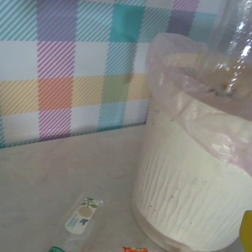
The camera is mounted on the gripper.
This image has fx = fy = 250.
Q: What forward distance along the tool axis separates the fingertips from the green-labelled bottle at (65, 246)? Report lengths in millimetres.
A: 190
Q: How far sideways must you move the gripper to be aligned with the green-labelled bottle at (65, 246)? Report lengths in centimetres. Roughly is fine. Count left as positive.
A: 8
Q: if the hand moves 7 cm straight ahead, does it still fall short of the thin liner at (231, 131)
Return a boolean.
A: true
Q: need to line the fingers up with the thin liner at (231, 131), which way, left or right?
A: right
